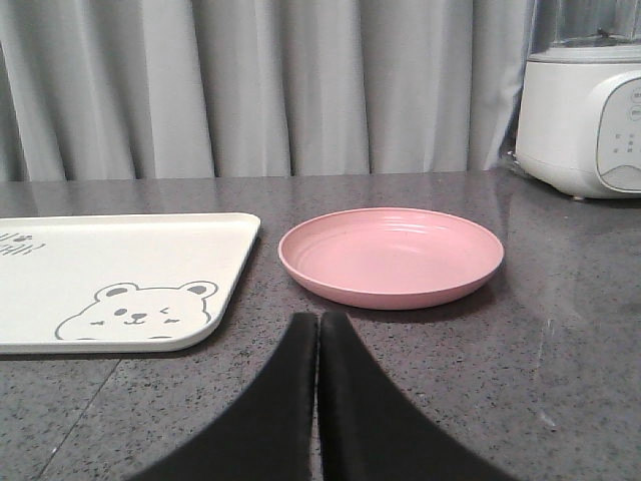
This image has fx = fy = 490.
Prompt: From the camera's view, which side of the winking bear drawing, left or right, is nearer to the gripper?
Response: right

Prompt: From the camera's view, if the gripper moved a little leftward, would the space between it and the winking bear drawing get smaller or larger?
Response: smaller

